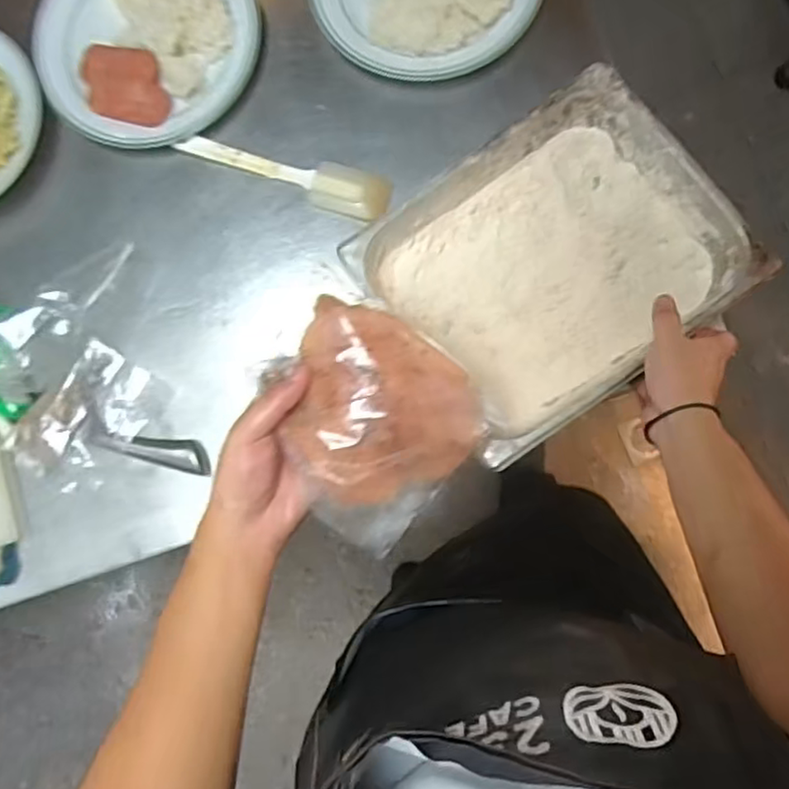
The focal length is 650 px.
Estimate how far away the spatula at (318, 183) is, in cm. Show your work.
Edges: (174, 144), (389, 203)
Actual span ≈ 24.0 cm
Span in pixels = √((389 − 174)² + (203 − 144)²) = 223 px
Depth = focal length × actual span / span in pixels = 650 × 24.0 / 223 = 70.0 cm
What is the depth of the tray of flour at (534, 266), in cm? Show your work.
Edges: (440, 346), (698, 162)
Actual span ≈ 30.7 cm
Span in pixels = √((698 − 440)² + (346 − 162)²) = 317 px
Depth = focal length × actual span / span in pixels = 650 × 30.7 / 317 = 62.9 cm
